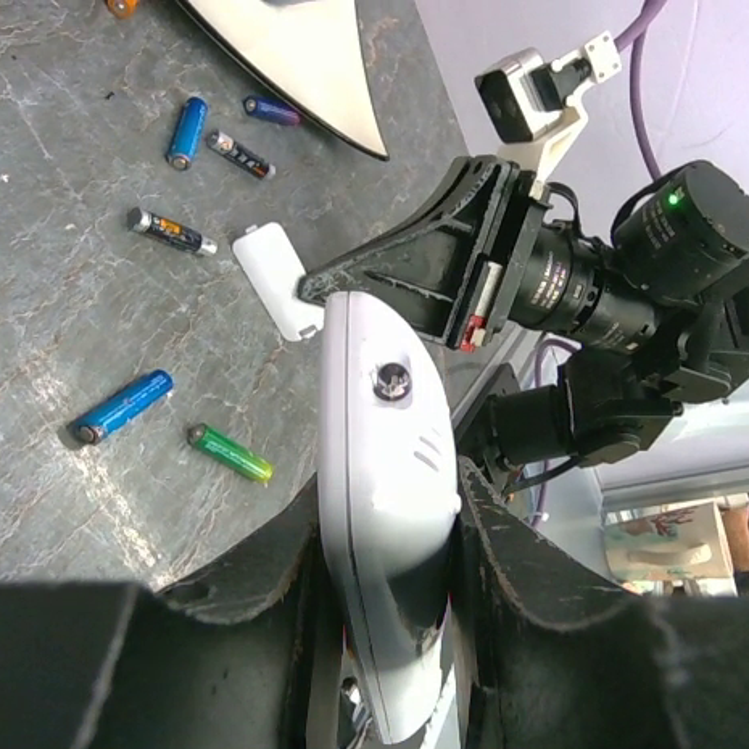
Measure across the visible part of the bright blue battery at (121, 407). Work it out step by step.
Physical size ≈ 4.3 cm
Endpoints: (77, 437), (170, 376)
Apparent size = sqrt((170 - 77)^2 + (437 - 376)^2) = 111 px
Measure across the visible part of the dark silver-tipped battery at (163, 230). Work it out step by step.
Physical size ≈ 4.2 cm
Endpoints: (127, 215), (215, 251)
Apparent size = sqrt((215 - 127)^2 + (251 - 215)^2) = 95 px
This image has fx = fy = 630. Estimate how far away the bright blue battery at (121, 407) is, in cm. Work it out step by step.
Depth = focal length * physical size / apparent size = 630 * 4.3 / 111 = 24.4 cm
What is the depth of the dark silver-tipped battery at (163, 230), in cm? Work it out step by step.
Depth = focal length * physical size / apparent size = 630 * 4.2 / 95 = 27.9 cm
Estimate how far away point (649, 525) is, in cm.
81.0
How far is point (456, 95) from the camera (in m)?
0.735
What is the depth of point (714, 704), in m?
0.030
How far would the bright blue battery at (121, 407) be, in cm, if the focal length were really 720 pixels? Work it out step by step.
Depth = focal length * physical size / apparent size = 720 * 4.3 / 111 = 27.9 cm
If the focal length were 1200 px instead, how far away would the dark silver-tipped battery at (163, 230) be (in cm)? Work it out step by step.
Depth = focal length * physical size / apparent size = 1200 * 4.2 / 95 = 53.1 cm
